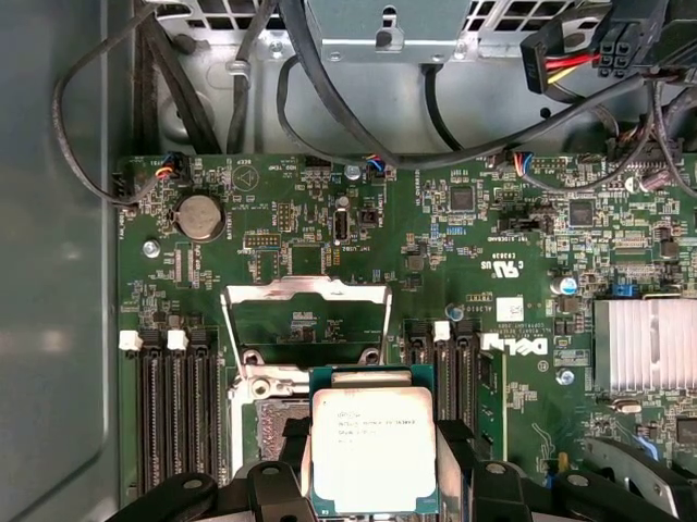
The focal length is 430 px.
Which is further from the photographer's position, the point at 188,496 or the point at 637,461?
the point at 637,461

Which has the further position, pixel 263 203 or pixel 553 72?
pixel 263 203

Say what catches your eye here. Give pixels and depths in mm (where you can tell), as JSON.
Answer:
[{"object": "cpu cover", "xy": [306, 285]}, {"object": "finned heatsink", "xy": [648, 342], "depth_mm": 195}]

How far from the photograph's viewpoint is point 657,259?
207 mm

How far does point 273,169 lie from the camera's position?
0.203 metres

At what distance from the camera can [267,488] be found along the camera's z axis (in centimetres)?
9.4

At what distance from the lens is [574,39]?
0.710 ft

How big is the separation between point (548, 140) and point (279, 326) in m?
0.163

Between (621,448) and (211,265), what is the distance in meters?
0.187

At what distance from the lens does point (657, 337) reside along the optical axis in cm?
19.6

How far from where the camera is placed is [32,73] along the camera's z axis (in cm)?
14.9

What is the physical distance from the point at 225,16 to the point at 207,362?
0.160 m

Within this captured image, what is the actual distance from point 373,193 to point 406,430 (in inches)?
4.26

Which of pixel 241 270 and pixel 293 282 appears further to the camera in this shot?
pixel 241 270

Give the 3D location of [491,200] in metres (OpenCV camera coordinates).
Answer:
(0.069, -0.031, 0.206)

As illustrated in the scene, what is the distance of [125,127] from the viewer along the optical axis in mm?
209

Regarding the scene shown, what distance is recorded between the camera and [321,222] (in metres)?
0.203

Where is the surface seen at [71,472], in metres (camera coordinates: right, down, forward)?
(-0.109, 0.081, 0.168)
